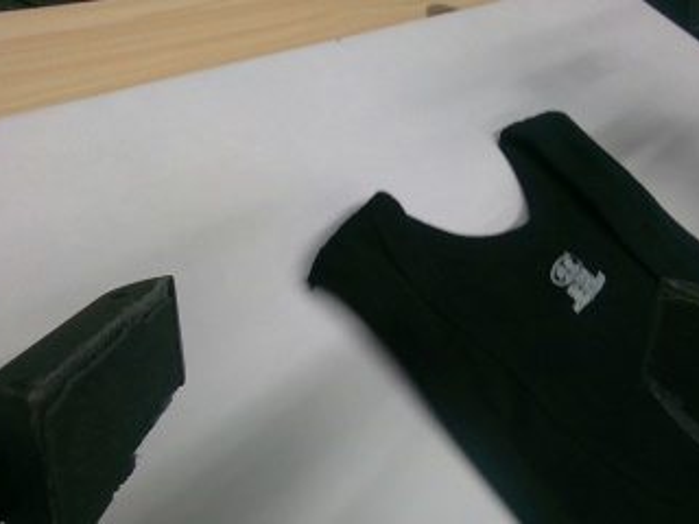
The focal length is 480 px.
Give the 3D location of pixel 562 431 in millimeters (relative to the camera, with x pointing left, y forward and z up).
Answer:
(-81, 175, -64)

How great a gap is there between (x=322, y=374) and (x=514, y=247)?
0.374 feet

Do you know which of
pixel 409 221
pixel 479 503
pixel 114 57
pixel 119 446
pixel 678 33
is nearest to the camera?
pixel 119 446

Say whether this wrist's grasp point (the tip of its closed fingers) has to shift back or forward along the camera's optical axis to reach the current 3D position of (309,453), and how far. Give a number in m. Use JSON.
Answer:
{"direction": "forward", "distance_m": 0.038}

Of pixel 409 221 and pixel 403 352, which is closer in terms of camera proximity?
pixel 403 352

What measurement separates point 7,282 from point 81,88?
0.409 feet

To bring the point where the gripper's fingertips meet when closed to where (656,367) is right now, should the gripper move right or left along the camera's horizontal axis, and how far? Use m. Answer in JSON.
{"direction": "right", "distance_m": 0.042}

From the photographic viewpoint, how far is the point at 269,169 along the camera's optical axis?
8.37 inches

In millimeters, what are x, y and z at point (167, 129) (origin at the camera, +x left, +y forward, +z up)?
(79, 209, 57)

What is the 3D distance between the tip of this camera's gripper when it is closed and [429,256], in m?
0.094

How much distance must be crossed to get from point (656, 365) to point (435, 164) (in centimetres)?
17.5

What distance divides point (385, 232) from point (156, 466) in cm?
11.9

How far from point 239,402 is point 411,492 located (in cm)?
6.3

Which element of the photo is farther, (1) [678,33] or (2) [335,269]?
(1) [678,33]

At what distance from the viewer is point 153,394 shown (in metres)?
0.082

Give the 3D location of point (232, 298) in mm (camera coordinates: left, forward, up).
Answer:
(42, 173, -13)

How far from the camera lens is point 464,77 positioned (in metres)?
0.300

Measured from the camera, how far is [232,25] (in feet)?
0.981

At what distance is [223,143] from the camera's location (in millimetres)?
214

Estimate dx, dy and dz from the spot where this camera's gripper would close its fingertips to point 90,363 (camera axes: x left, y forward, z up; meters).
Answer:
(0.049, -0.049, -0.006)

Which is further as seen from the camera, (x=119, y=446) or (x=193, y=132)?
(x=193, y=132)

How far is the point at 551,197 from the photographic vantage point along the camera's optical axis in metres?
0.253

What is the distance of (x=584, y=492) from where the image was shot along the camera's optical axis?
0.539ft

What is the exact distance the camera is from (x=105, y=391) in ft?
0.223

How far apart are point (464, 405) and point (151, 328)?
124mm

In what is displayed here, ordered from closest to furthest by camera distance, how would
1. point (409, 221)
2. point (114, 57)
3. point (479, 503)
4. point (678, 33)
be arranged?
point (479, 503) < point (409, 221) < point (114, 57) < point (678, 33)

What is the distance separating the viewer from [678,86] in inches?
15.20
